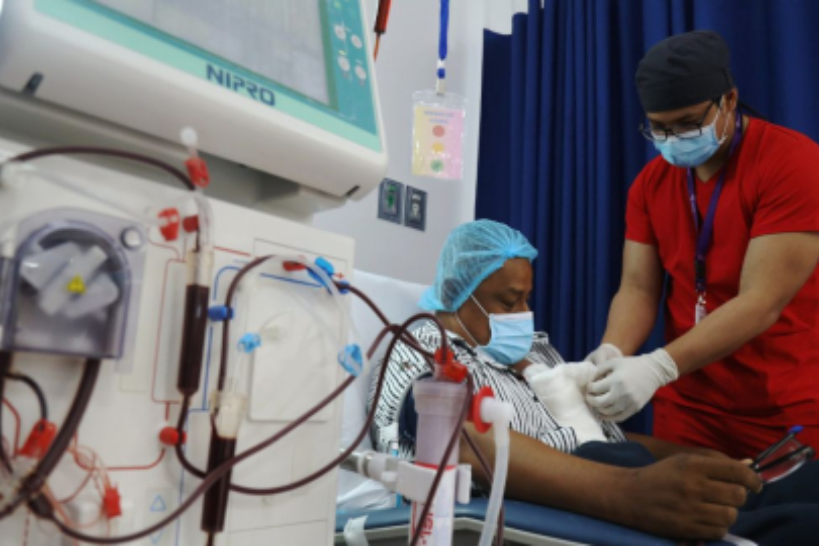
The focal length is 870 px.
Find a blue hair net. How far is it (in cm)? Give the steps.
Position in the image: (472, 261)
Edges: (421, 304), (514, 229)
Span in the image = √((514 - 421)² + (304 - 229)²) = 119 px
Real span ≈ 22.5 cm
Depth = focal length · real span / span in the image = 870 · 22.5 / 119 = 164.5 cm
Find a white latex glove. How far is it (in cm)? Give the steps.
Position in the image: (629, 383)
Edges: (591, 405), (672, 358)
Span in the image = √((672 - 591)² + (405 - 358)²) = 94 px
Real span ≈ 15.8 cm
Depth = focal length · real span / span in the image = 870 · 15.8 / 94 = 146.2 cm
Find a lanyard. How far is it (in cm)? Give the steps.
Position in the image: (710, 215)
Edges: (696, 292), (739, 110)
Span in the image = √((739 - 696)² + (292 - 110)²) = 187 px
Real span ≈ 34.9 cm
Depth = focal length · real span / span in the image = 870 · 34.9 / 187 = 162.4 cm
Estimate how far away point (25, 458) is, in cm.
70.8
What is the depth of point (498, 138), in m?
2.444
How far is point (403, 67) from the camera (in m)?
2.122
